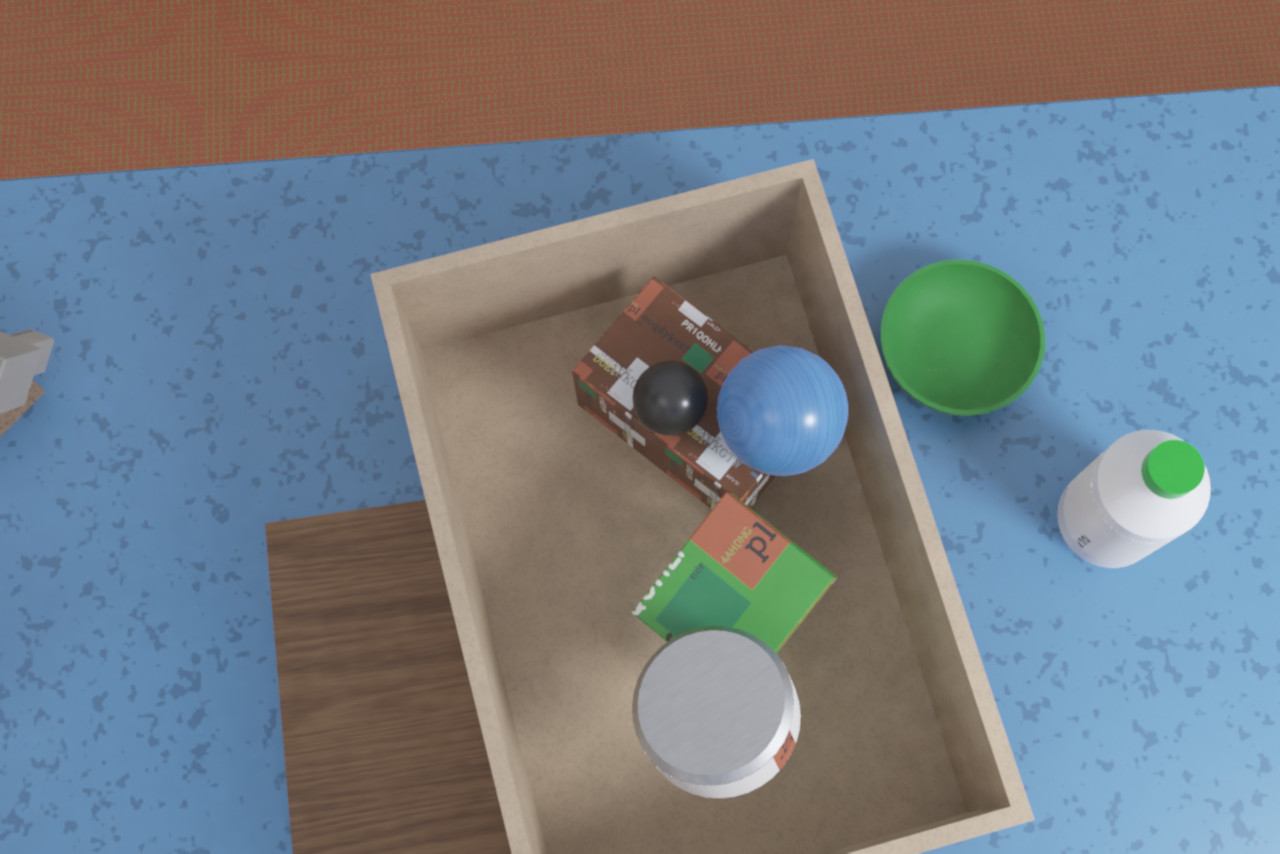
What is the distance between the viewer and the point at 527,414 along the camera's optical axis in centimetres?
96.3

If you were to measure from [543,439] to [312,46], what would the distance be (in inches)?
43.25

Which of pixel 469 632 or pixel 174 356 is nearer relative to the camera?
pixel 469 632

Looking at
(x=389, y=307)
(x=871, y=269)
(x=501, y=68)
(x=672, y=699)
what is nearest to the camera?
(x=672, y=699)

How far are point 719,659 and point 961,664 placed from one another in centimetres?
12.7

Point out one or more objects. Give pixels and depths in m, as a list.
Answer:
- bowl (962,337): 0.974 m
- ball (782,410): 0.815 m

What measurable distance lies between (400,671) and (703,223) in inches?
12.71

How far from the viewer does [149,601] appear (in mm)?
939

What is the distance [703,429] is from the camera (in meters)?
0.886

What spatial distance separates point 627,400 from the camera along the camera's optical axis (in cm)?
89.1

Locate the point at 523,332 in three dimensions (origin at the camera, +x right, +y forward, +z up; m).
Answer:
(-0.074, 0.977, 0.060)

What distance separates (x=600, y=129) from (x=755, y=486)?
1.049 meters

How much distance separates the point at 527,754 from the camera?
90.7 cm

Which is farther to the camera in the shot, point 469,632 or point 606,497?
point 606,497

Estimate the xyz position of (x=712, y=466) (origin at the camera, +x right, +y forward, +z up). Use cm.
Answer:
(4.1, 88.0, -2.3)

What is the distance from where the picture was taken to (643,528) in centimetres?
94.2

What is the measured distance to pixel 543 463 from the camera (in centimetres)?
95.4

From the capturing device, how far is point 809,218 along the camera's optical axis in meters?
0.888
